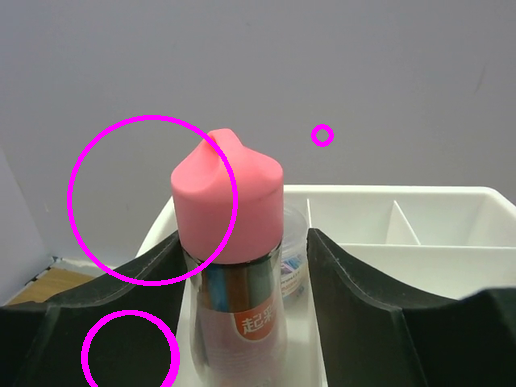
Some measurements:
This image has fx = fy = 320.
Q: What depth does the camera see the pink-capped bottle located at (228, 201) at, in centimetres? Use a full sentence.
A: The camera sees the pink-capped bottle located at (228, 201) at a depth of 10.2 centimeters.
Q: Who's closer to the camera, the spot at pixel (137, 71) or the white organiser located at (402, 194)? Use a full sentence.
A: Between the spot at pixel (137, 71) and the white organiser located at (402, 194), the lens is nearest to the white organiser located at (402, 194).
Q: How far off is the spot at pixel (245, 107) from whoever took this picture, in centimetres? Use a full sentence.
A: Seen from the camera, the spot at pixel (245, 107) lies at a depth of 36.6 centimeters.
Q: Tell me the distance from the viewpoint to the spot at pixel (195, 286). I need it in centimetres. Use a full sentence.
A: As far as I can tell, the spot at pixel (195, 286) is 12.4 centimeters from the camera.
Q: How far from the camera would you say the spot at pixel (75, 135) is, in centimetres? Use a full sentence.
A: The z-distance from the camera to the spot at pixel (75, 135) is 45.9 centimeters.
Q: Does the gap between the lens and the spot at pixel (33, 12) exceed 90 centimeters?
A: No.
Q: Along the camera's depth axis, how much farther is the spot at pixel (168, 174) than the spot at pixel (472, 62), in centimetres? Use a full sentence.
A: Measured from the camera, the spot at pixel (168, 174) sits behind the spot at pixel (472, 62) by 16.0 centimeters.
